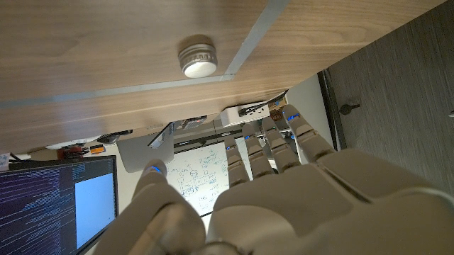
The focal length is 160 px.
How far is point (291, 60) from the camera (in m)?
0.235
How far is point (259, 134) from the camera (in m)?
2.218
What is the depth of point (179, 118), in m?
0.449
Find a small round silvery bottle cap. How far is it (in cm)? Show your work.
Position in the image: (197, 59)
Endpoints: (180, 63), (216, 58)
Apparent span = sqrt((216 - 180)^2 + (63 - 58)^2) = 36 px
Actual span ≈ 3.4 cm
Distance = focal length * actual span / apparent span = 160 * 3.4 / 36 = 15.1 cm
